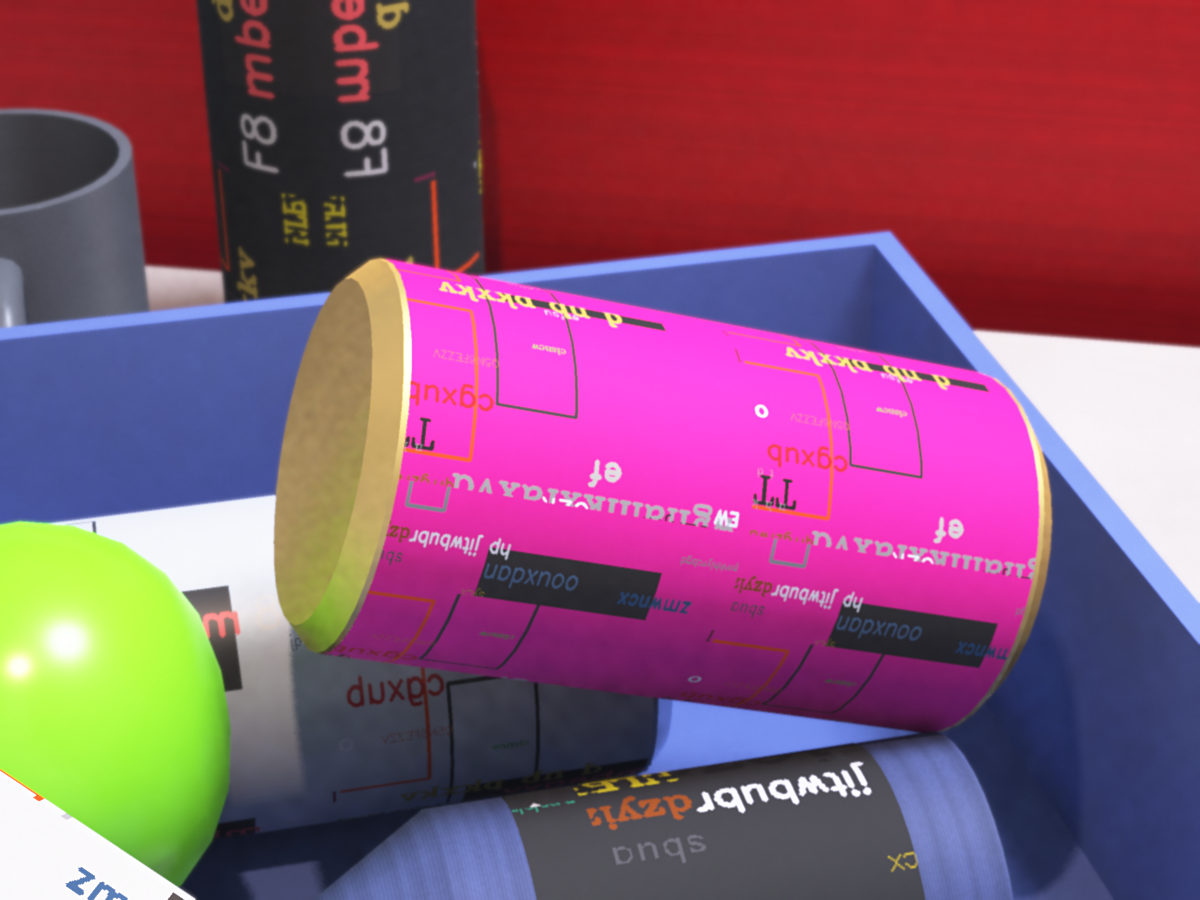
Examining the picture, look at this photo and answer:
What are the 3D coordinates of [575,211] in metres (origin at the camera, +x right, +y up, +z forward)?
(-0.007, 0.072, 0.724)

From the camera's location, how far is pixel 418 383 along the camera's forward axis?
0.368 m

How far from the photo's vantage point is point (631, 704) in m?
0.463

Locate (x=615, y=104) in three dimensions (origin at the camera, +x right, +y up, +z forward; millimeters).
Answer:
(5, 102, 705)

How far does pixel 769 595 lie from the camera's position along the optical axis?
15.34 inches

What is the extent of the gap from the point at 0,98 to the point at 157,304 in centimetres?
9.6

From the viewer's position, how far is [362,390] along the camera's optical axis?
14.75 inches

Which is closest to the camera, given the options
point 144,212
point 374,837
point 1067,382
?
point 374,837

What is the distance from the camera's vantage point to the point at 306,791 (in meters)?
0.457

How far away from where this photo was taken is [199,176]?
0.743 metres

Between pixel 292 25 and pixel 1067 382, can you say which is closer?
pixel 292 25

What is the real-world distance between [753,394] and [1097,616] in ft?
0.335

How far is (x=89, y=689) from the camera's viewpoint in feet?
1.221

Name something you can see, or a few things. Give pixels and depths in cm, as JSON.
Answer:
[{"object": "can", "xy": [654, 505], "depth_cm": 38.0}]

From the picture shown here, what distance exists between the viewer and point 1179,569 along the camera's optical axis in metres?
0.573

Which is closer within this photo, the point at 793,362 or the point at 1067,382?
the point at 793,362

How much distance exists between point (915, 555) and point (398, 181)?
0.836 feet

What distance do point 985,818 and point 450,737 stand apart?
0.109 meters
